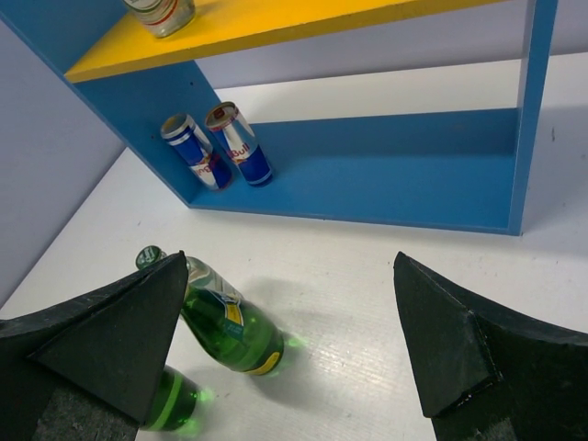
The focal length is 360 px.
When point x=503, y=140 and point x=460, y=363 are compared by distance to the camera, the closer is point x=460, y=363.
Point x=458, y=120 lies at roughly 20.3 in from the camera.
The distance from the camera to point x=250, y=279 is 19.8 in.
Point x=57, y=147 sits 29.3 in from the camera.
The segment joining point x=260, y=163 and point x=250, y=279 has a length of 7.0 in.
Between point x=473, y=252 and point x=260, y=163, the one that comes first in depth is point x=473, y=252.
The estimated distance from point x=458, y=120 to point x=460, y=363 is 19.7 in.
